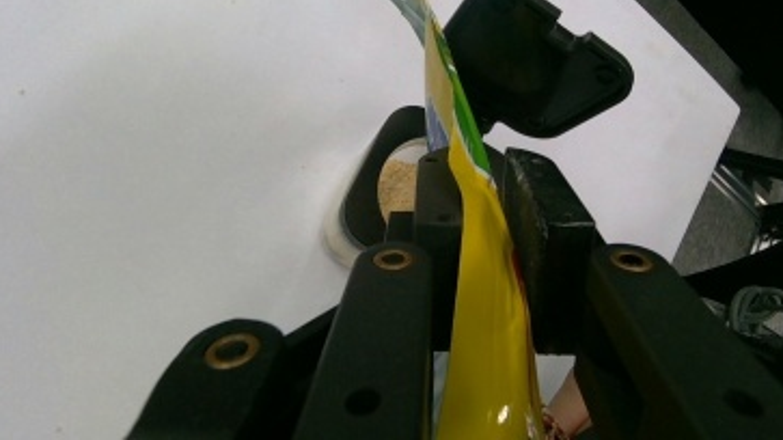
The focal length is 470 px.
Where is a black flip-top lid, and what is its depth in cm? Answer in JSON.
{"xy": [544, 76], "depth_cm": 19.1}
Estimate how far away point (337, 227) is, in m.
0.280
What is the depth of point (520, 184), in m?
0.096
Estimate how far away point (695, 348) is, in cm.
5.8
